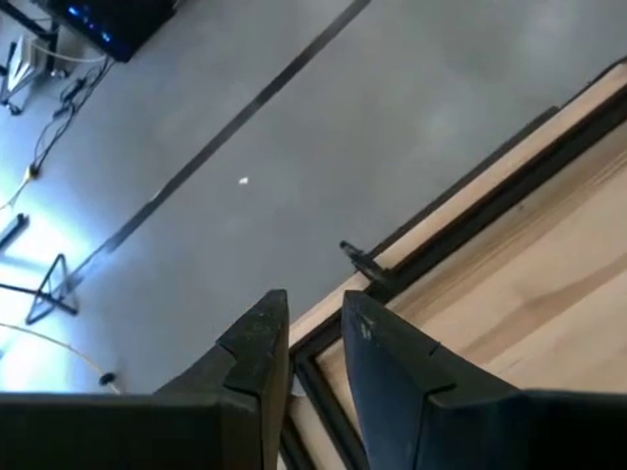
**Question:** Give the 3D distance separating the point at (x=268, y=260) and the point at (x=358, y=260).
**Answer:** roughly 1183 millimeters

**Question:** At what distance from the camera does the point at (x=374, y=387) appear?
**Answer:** Around 78 millimeters.

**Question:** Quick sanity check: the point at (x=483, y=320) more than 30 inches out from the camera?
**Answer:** nope

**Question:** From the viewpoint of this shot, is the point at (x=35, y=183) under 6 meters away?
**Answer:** yep

